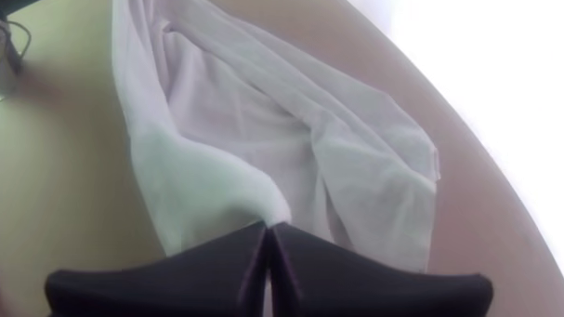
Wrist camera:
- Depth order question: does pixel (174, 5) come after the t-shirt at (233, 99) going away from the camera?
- Yep
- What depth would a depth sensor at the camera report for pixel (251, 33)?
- 19.6 in
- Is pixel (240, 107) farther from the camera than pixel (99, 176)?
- Yep
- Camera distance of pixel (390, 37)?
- 32.1 in
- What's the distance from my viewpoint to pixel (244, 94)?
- 16.9 in
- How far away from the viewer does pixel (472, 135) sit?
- 17.8 in
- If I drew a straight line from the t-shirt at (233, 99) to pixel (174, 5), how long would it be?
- 9.9 in
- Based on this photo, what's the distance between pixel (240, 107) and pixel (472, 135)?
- 14.5 in
